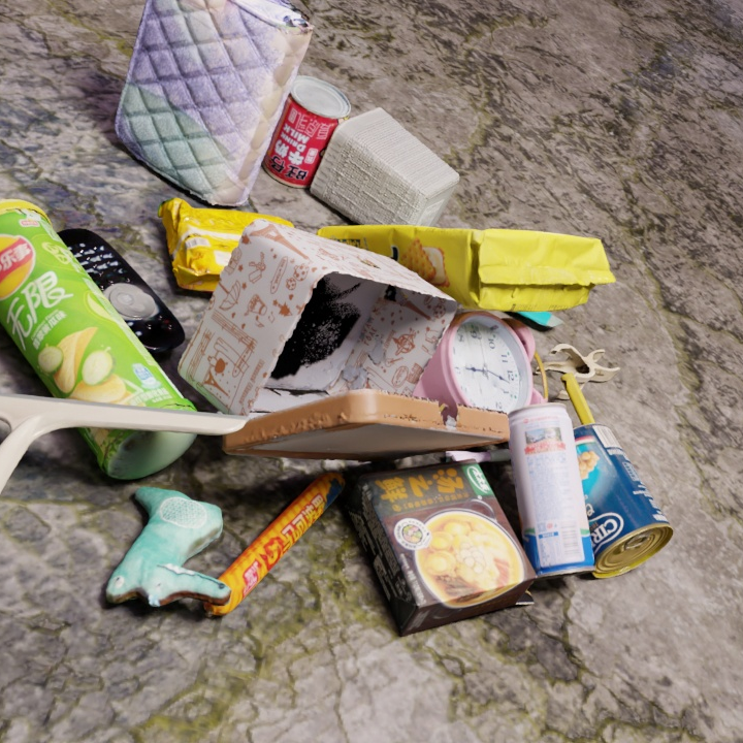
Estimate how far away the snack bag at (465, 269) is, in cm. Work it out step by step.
Endpoints: (316, 233), (601, 243)
Real span ≈ 25.3 cm
Span in the image = √((601 − 316)² + (243 − 233)²) = 285 px
Focal length ≈ 950 px
Distance = focal length × real span / span in the image = 950 × 25.3 / 285 = 84.3 cm
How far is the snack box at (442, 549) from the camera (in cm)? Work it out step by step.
Endpoints: (408, 468), (472, 617)
Real span ≈ 12.2 cm
Span in the image = √((472 − 408)² + (617 − 468)²) = 162 px
Distance = focal length × real span / span in the image = 950 × 12.2 / 162 = 71.5 cm
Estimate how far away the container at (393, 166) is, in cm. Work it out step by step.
Endpoints: (330, 139), (441, 214)
Real span ≈ 13.7 cm
Span in the image = √((441 − 330)² + (214 − 139)²) = 134 px
Distance = focal length × real span / span in the image = 950 × 13.7 / 134 = 97.1 cm
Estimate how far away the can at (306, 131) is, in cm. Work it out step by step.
Endpoints: (327, 82), (287, 184)
Real span ≈ 11.0 cm
Span in the image = √((327 − 287)² + (184 − 82)²) = 110 px
Distance = focal length × real span / span in the image = 950 × 11.0 / 110 = 95.0 cm
